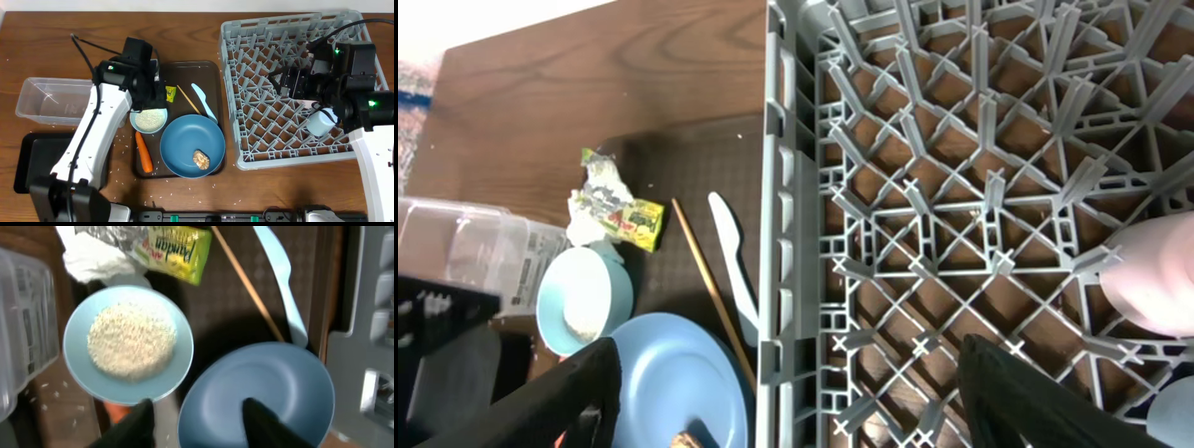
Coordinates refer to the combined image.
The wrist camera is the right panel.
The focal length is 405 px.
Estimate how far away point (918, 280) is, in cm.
33.8
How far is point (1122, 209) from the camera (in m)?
0.289
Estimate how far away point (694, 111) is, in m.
0.494
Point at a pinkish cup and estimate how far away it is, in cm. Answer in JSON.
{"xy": [1157, 287], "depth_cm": 20.5}
